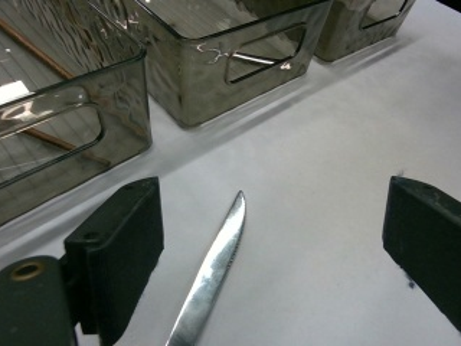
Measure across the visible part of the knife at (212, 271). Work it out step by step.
Physical size ≈ 1.5 cm
Edge pixels: (201, 267), (225, 277)
Size in pixels = sqrt((225 - 201)^2 + (277 - 267)^2) = 26 px
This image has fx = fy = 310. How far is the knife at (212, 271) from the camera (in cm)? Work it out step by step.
Distance = focal length * physical size / size in pixels = 310 * 1.5 / 26 = 17.9 cm
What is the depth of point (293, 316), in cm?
17.3
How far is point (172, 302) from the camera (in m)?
0.17
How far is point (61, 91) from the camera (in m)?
0.15
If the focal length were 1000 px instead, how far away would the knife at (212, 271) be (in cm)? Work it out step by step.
Distance = focal length * physical size / size in pixels = 1000 * 1.5 / 26 = 57.7 cm
